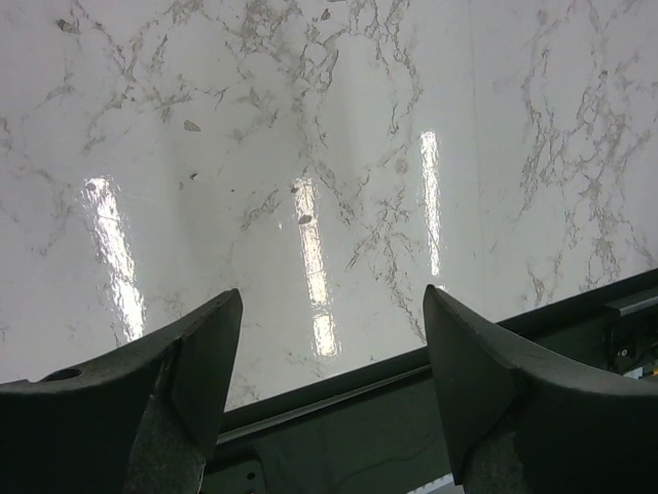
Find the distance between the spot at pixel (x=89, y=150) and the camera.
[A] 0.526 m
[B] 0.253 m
B
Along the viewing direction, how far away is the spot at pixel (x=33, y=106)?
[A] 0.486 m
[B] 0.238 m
B
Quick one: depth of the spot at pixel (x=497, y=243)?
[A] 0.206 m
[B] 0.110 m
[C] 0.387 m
C
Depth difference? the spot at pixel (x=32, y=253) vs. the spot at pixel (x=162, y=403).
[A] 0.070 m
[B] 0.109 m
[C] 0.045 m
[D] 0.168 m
D
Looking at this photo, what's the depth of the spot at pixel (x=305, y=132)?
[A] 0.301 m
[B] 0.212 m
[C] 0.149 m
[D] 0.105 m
A
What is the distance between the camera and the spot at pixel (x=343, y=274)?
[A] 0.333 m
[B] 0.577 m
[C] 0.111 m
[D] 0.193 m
A
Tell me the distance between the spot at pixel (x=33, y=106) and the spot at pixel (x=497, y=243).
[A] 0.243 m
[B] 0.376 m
B
